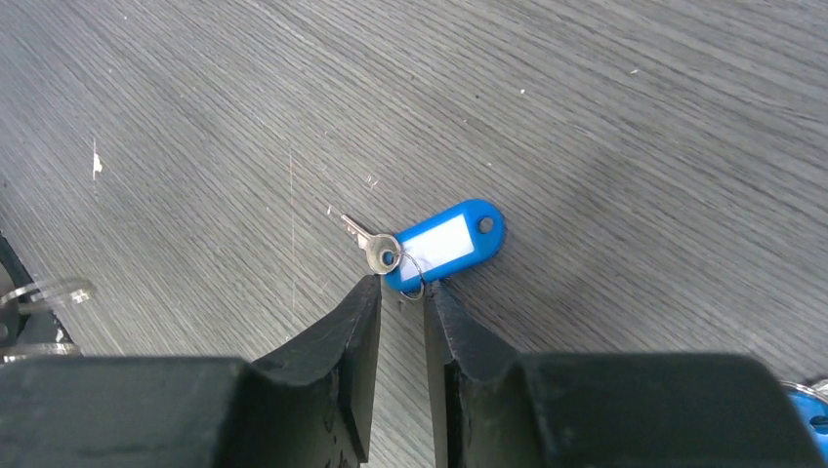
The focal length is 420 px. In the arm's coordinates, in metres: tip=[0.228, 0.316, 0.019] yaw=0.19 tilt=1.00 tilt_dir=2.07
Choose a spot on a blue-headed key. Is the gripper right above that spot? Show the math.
Blue-headed key: pixel (455, 239)
Spot straight below the gripper: (401, 290)
Offset right in the picture ~ 0.021 m
Offset up in the picture ~ 0.017 m
Picture right, in the arm's axes = (cos(yaw), sin(yaw)) = (cos(0.19), sin(0.19)) = (0.982, 0.189)
Picture up, in the arm's axes = (-sin(yaw), cos(yaw)) = (-0.189, 0.982)
Move = offset right * picture right + offset up * picture up = 0.021 * (0.982, 0.189) + 0.017 * (-0.189, 0.982) = (0.017, 0.021) m
Target = tip + move = (0.228, 0.316) + (0.017, 0.021) = (0.245, 0.337) m
Distance to move = sqrt(0.017**2 + 0.021**2) = 0.027 m
Lined up (within 0.02 m)? 0.027 >= 0.02, so no
